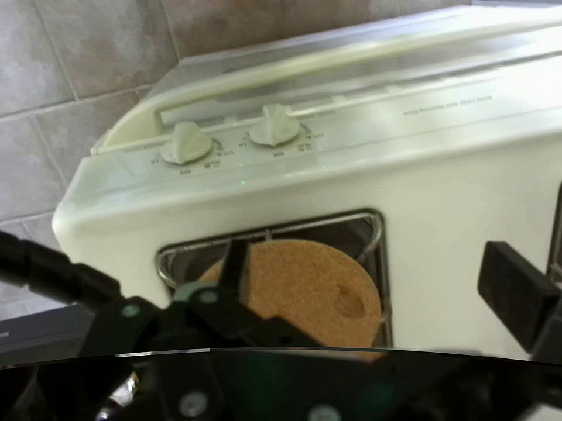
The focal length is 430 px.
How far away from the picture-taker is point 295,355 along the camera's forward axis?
8.6 cm

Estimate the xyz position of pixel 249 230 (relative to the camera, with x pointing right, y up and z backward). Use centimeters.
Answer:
(-2.9, -1.9, -39.5)

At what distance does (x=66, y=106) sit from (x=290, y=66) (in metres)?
0.982

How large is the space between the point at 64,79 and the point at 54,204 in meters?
0.404

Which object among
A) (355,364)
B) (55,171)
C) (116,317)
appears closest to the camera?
(355,364)

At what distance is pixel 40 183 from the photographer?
4.390ft

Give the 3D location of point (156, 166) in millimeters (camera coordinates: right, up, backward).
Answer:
(-122, 43, -423)

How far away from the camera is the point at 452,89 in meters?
0.443

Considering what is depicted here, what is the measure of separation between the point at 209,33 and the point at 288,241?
0.944m

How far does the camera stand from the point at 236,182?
37.5cm

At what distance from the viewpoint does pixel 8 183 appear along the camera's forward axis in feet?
4.376

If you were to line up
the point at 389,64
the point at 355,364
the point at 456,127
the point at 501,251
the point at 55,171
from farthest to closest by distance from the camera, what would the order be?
the point at 55,171 > the point at 389,64 > the point at 456,127 > the point at 501,251 > the point at 355,364

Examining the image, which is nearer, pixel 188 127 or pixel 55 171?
pixel 188 127

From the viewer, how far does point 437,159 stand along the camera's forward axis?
375 millimetres

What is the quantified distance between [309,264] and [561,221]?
256mm

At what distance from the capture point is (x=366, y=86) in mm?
493

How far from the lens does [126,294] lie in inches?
16.23

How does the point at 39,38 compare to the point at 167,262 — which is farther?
the point at 39,38

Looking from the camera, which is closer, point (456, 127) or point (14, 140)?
point (456, 127)

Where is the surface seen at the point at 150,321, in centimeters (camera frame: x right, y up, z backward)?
(-3.2, -2.7, -10.5)

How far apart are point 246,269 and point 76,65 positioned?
4.082 feet

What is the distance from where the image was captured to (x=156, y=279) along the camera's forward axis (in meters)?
0.412

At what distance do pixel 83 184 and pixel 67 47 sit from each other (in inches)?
36.69
